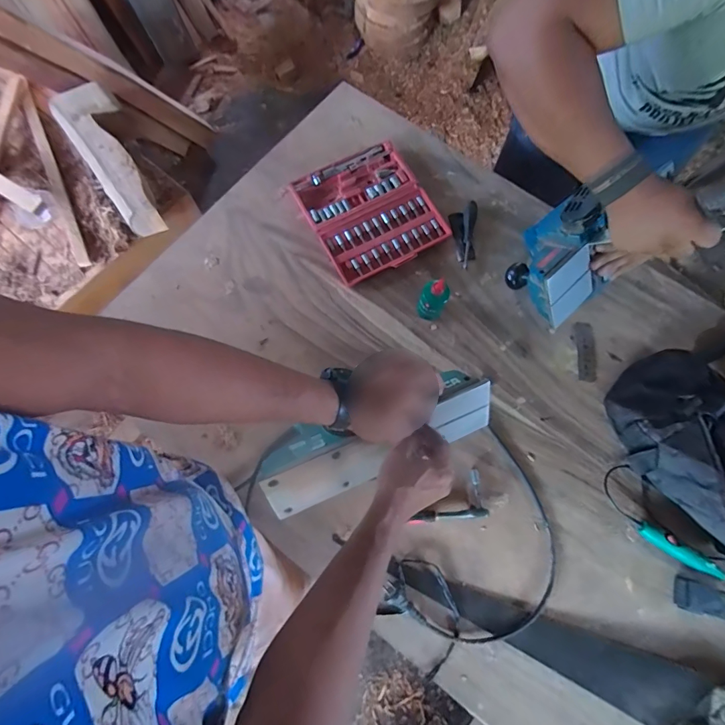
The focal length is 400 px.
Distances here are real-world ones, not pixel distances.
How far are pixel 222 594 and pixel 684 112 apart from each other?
99.7cm

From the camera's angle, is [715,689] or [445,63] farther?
[445,63]

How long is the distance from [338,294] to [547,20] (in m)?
0.476

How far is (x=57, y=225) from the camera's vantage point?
113.2cm

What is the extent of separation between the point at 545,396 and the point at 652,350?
0.222m

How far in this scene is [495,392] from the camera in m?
0.699

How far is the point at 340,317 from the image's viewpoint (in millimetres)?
745

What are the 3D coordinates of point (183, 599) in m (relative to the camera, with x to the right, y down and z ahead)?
(-0.144, 0.190, 0.318)

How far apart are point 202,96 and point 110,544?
2.279 metres

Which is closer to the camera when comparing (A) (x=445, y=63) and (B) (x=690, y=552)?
(B) (x=690, y=552)

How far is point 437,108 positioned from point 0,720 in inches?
81.62

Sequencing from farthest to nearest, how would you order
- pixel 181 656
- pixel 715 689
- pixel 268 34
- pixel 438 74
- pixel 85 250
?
pixel 268 34
pixel 438 74
pixel 85 250
pixel 715 689
pixel 181 656

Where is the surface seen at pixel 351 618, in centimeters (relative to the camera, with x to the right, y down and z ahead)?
(-1.1, 26.0, 40.1)

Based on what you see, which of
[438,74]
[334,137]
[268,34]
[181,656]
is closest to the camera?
[181,656]

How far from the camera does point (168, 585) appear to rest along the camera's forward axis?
31.0cm

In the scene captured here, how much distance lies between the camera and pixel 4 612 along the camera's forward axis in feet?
0.598

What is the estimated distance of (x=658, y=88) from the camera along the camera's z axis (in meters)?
0.649

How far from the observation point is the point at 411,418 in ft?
1.772

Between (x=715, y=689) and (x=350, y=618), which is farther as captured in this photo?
(x=715, y=689)

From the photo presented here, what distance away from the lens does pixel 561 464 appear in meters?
0.675

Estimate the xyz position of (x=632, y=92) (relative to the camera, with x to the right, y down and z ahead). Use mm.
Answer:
(466, -466, 682)

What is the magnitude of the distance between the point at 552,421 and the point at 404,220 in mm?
470

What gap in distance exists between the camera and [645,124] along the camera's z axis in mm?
732
